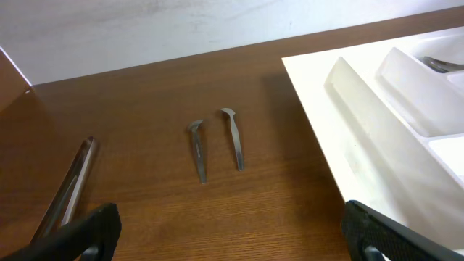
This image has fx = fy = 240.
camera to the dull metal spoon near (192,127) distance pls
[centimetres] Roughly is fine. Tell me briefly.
Approximately 38 centimeters.
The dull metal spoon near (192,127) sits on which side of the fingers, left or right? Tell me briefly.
Left, no doubt.
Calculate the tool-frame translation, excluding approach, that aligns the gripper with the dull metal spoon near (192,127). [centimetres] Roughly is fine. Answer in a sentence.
Move the gripper 6 centimeters to the left and 9 centimeters down.
